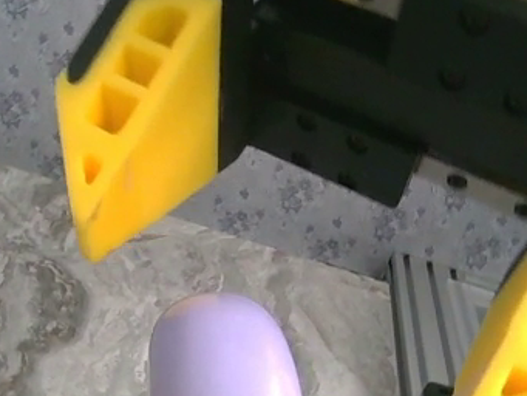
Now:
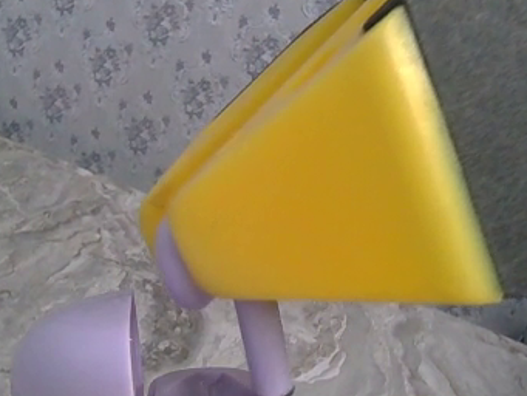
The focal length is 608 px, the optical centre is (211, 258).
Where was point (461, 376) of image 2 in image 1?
[326, 319]
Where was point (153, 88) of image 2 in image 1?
[18, 62]
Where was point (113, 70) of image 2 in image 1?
out of view
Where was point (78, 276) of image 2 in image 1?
out of view
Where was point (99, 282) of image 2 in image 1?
out of view
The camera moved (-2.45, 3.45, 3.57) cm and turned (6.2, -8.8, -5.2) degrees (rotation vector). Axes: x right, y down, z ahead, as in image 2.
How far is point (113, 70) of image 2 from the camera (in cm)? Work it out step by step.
Match in image 1: out of view, so can't triangulate
Estimated depth ≈ 70.5 cm
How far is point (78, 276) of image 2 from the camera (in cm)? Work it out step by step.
Match in image 1: out of view, so can't triangulate
Estimated depth ≈ 52.2 cm
